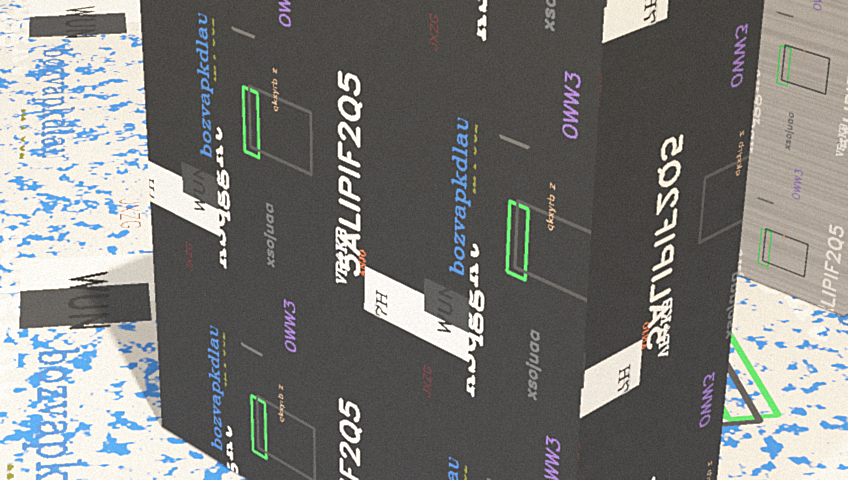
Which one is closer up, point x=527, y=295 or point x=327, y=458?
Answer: point x=527, y=295
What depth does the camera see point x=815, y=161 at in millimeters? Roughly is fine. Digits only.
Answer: 698
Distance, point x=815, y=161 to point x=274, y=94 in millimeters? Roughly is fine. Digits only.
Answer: 236
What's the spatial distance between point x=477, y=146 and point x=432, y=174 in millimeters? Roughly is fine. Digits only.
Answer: 20
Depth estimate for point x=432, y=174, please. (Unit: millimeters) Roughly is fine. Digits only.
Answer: 507
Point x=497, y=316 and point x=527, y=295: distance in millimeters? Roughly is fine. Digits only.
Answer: 14
